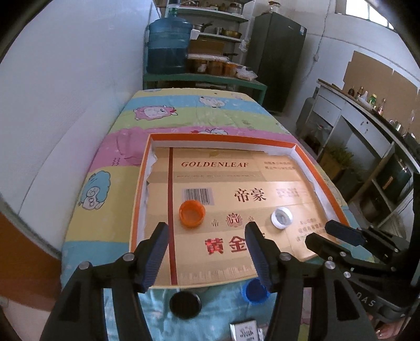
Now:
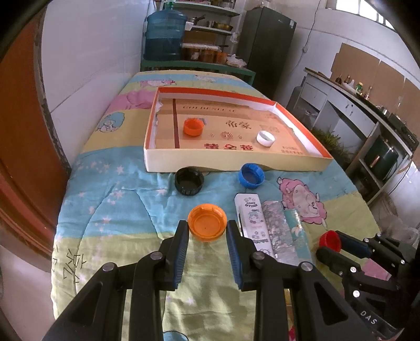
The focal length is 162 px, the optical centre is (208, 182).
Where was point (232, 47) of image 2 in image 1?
[242, 56]
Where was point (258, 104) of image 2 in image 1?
[275, 148]
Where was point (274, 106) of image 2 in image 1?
[293, 149]
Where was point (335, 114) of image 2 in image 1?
[349, 130]
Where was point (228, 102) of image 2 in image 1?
[239, 149]
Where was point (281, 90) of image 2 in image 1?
[291, 100]
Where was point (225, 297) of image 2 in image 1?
out of view
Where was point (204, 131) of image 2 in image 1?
[206, 215]
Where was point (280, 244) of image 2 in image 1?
out of view
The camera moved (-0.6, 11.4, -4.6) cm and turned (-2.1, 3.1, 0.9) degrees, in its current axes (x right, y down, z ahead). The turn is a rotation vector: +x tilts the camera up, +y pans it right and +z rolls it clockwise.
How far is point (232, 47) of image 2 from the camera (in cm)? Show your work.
In image 1: (242, 56)
Lens distortion: too large to triangulate
Depth by eye ≈ 153.4 cm
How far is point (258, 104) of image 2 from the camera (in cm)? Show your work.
In image 1: (275, 148)
Lens distortion: too large to triangulate
Depth by eye ≈ 36.2 cm
